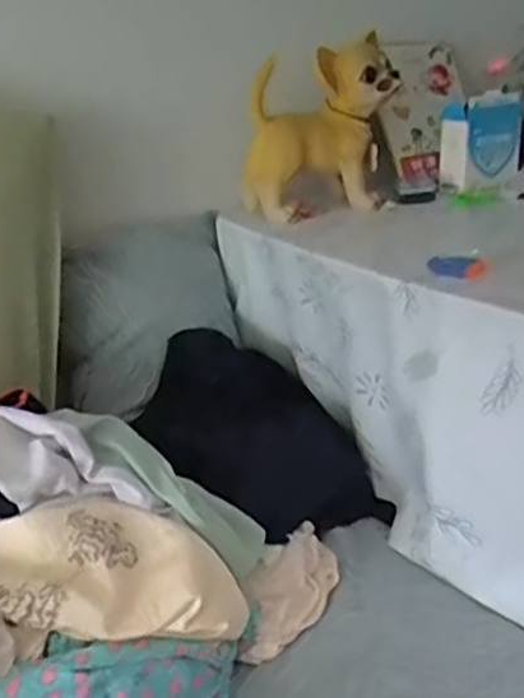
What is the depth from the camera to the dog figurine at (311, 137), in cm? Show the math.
Edge pixels: (370, 30), (370, 210)
Physical size across the view ≈ 26.3 cm
Size in pixels = 210 - 30 = 180 px
Focal length ≈ 760 px
Distance = focal length · physical size / size in pixels = 760 · 26.3 / 180 = 111.0 cm
